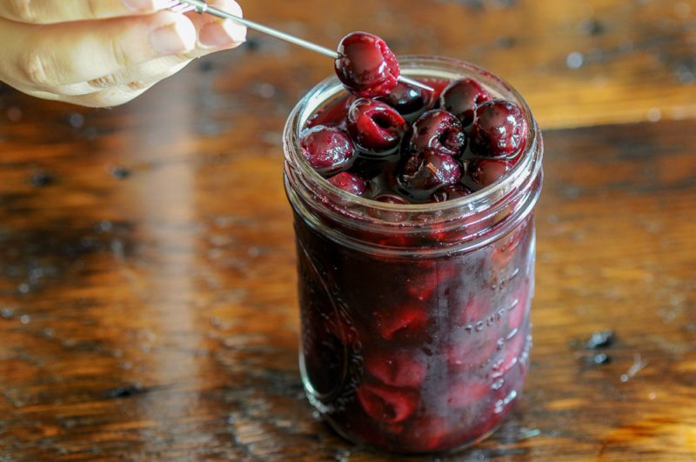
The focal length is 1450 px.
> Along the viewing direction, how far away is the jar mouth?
0.50 m.
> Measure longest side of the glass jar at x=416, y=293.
0.13 m.
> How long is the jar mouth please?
0.08 m.
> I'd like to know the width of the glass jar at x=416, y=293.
0.07 m.
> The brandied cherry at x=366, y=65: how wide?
0.02 m.
